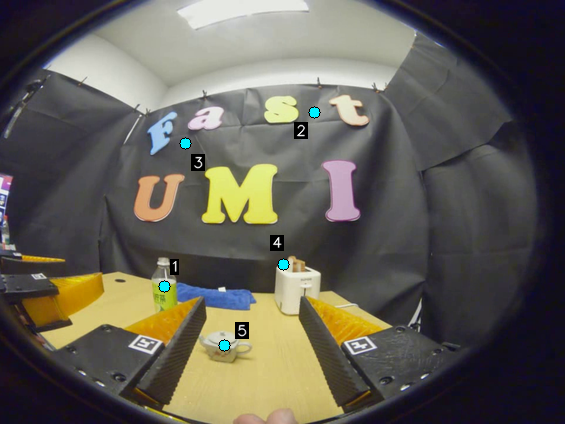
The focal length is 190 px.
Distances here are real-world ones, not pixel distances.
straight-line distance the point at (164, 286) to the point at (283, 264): 51.9cm
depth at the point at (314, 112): 96.8cm
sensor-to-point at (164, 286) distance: 33.7cm
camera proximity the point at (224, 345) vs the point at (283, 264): the point at (224, 345)
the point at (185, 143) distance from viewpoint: 94.8cm
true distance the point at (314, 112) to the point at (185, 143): 80.8cm
